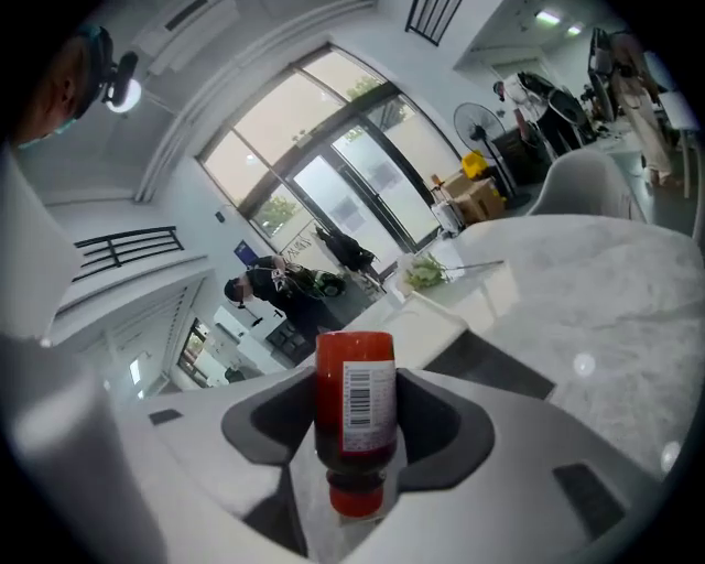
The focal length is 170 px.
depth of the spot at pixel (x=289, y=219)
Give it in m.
2.493 m from the camera.

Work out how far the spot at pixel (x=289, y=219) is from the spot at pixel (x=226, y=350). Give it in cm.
Somewhere around 257.0 cm.

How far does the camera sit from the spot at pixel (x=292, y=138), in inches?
80.3 in.

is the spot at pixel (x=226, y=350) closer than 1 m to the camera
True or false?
false

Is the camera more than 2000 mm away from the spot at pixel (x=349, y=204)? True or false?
true

